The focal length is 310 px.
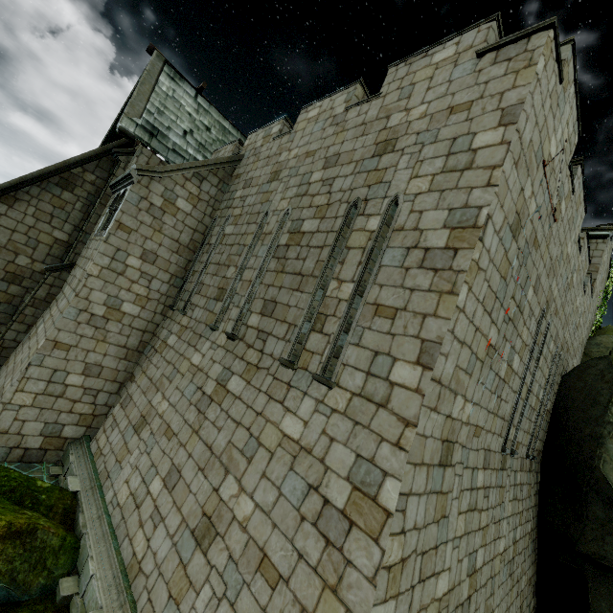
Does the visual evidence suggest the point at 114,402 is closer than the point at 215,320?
No

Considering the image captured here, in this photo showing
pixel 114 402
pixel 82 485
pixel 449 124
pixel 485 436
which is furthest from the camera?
pixel 114 402

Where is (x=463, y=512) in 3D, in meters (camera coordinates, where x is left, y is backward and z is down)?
(-2.66, -5.21, 3.51)

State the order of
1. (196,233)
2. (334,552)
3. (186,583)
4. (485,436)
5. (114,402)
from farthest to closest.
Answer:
(196,233) > (114,402) > (485,436) > (186,583) > (334,552)

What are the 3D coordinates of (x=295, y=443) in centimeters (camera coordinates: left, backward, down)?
(17, -480, 215)

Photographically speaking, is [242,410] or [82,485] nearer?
[242,410]

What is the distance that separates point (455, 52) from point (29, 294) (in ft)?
49.1

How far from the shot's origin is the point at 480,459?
5891 millimetres

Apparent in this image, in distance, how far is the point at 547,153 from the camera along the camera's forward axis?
5.70 metres

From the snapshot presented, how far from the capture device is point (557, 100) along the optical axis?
18.4ft

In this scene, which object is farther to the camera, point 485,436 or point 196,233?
point 196,233

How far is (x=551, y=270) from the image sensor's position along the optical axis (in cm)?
746

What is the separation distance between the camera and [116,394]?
32.1 ft

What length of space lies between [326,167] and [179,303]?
643 centimetres

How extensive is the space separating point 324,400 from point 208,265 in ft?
22.0

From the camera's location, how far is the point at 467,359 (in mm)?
4715

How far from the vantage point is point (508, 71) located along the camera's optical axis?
16.5 ft

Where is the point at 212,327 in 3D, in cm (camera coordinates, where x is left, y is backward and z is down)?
(250, -813, 55)

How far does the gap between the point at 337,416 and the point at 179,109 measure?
1686 cm

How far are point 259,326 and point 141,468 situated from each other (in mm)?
4085

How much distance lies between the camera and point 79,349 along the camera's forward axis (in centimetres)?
911

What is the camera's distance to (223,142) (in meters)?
17.0

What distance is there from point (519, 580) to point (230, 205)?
46.7 ft
